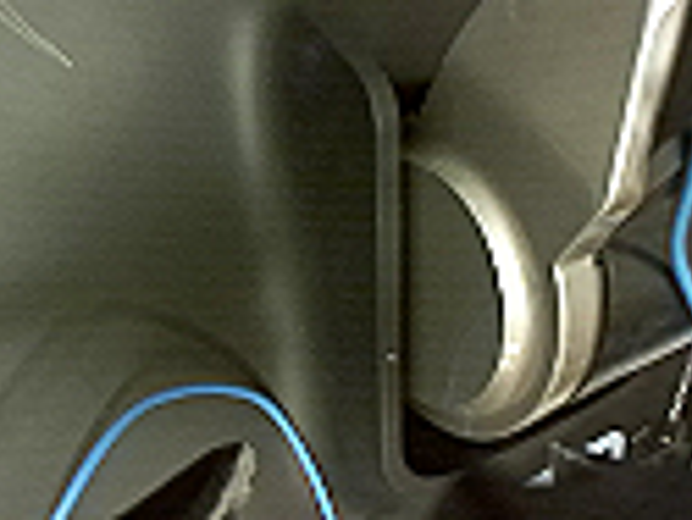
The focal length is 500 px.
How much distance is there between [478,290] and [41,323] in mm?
147

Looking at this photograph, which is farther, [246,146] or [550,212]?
[246,146]

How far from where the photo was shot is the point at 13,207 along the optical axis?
154 millimetres

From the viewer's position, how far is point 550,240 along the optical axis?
151mm

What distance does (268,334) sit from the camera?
0.204 m

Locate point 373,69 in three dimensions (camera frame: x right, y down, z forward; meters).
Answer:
(0.009, -0.066, 0.175)

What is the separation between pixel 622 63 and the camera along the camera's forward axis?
0.131 meters

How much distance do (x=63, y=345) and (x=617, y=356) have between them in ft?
0.623

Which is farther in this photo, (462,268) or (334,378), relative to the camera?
(334,378)

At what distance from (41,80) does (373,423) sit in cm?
17.5

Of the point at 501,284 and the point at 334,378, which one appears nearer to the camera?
the point at 501,284

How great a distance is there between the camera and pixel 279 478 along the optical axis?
8.48 inches

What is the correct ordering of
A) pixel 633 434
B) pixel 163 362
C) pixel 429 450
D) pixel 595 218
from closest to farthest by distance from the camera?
pixel 595 218
pixel 163 362
pixel 429 450
pixel 633 434

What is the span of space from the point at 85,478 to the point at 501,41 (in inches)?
7.80

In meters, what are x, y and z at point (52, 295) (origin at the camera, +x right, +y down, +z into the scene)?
(-0.100, 0.012, 0.162)

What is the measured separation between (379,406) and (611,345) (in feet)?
0.285

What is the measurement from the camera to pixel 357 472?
221mm

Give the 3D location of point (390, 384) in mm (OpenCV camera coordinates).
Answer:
(18, 50, 201)

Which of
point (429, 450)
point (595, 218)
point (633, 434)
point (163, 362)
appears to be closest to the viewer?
point (595, 218)

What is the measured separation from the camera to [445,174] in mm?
170

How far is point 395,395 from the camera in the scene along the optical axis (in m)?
0.203

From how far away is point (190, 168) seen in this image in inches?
7.20

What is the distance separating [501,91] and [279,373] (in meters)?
0.135
